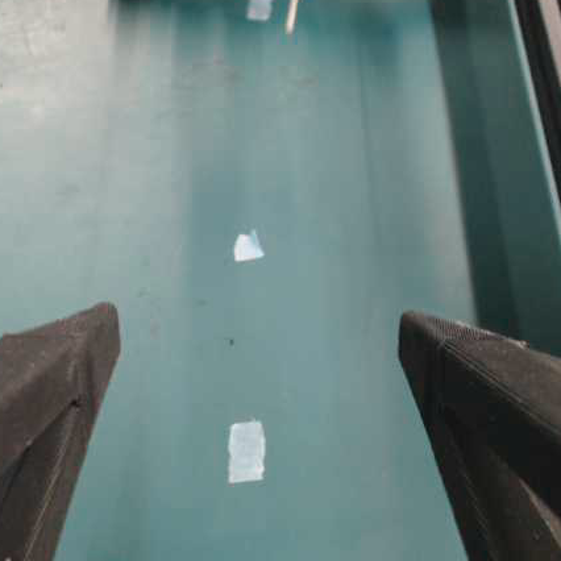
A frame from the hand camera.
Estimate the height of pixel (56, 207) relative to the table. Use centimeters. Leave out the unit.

0.0

